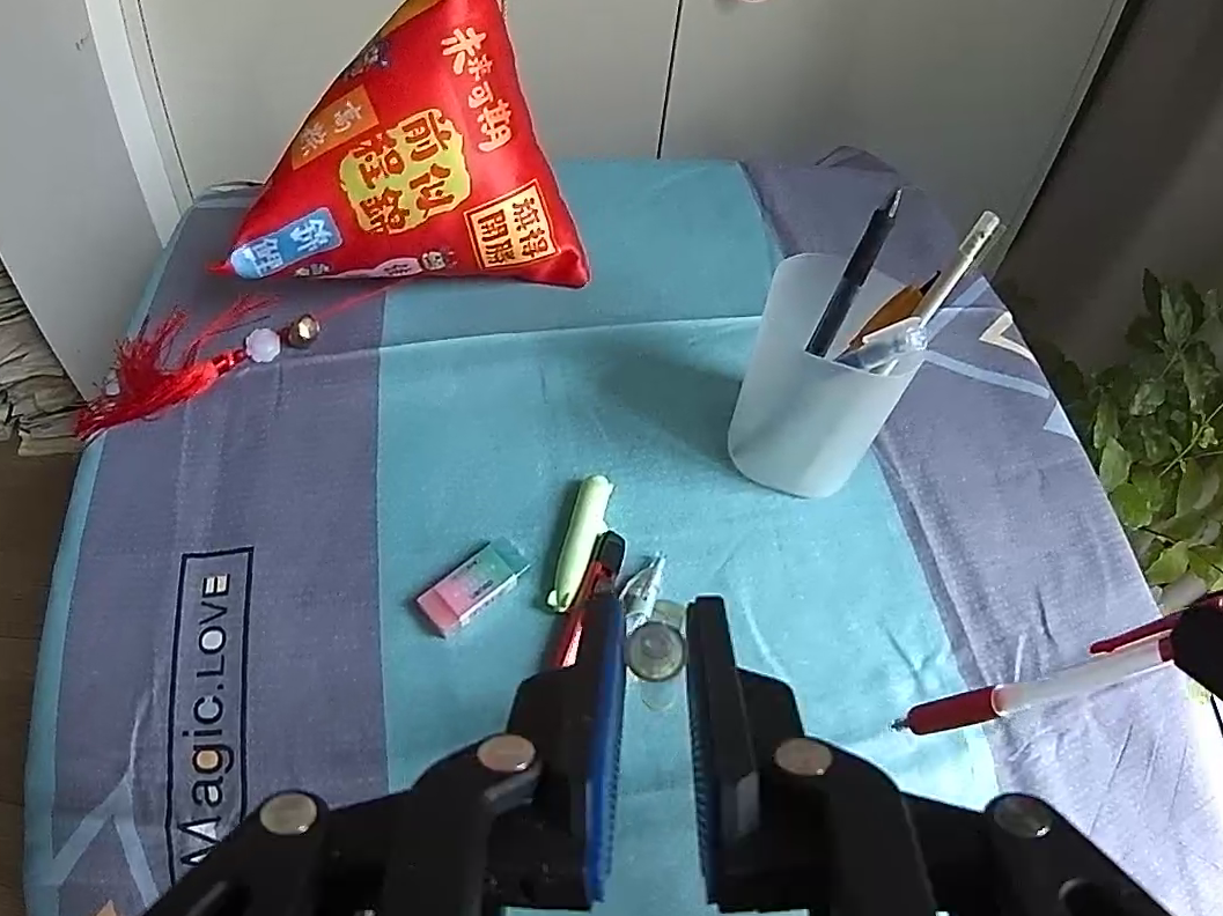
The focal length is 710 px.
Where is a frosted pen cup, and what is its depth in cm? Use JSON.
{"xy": [805, 421], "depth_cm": 30.1}
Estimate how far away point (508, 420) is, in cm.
34.9
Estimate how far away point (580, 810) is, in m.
0.073
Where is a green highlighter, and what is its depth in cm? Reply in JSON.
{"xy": [592, 494], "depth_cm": 31.9}
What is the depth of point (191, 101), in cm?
53.2
